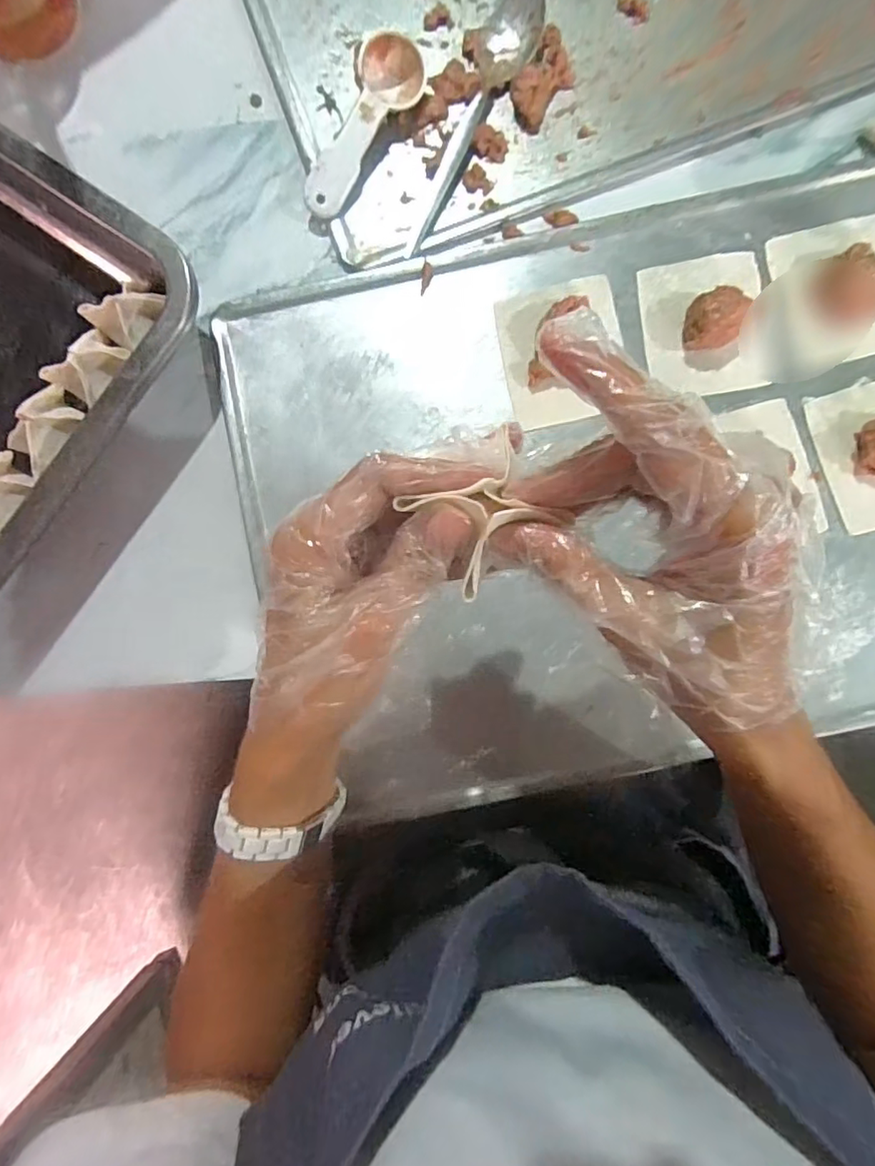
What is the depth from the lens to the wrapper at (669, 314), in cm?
34.0
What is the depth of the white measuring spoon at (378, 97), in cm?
35.3
